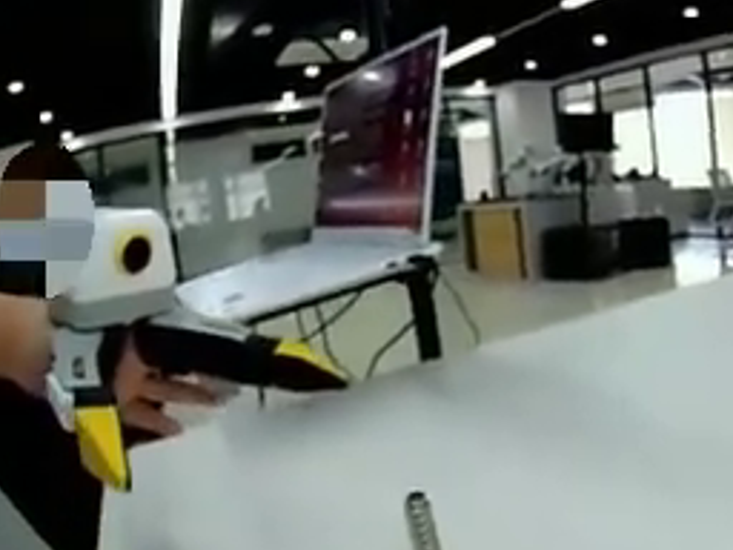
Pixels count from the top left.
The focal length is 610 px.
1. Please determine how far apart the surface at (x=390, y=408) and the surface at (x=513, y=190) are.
That's roughly 525 centimetres.
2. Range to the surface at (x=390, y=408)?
The surface at (x=390, y=408) sits about 63 centimetres away.
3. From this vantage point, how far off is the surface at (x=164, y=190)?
That's 577 centimetres.
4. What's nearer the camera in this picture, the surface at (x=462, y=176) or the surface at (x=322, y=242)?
That's the surface at (x=322, y=242).
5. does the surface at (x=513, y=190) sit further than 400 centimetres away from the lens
Yes.
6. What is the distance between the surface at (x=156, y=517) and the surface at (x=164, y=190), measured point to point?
About 571 centimetres apart.
